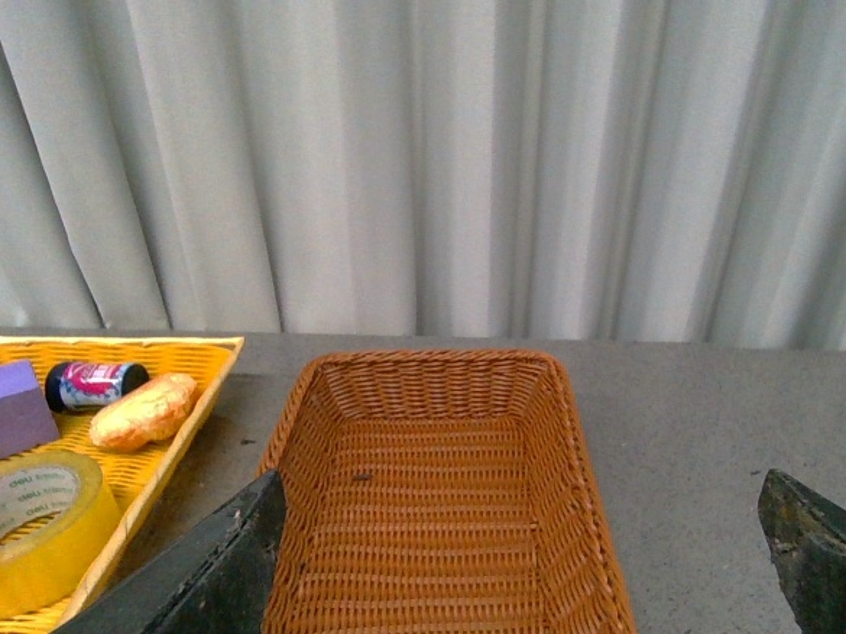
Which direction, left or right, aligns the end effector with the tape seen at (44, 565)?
left
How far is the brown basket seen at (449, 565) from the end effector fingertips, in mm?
334 millimetres
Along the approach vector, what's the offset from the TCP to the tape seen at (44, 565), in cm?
17.5 centimetres
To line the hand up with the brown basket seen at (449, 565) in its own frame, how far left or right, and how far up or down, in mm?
left 19 millimetres / down 265 millimetres
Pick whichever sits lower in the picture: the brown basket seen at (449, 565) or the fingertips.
the brown basket seen at (449, 565)
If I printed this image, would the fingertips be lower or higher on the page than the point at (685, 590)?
higher
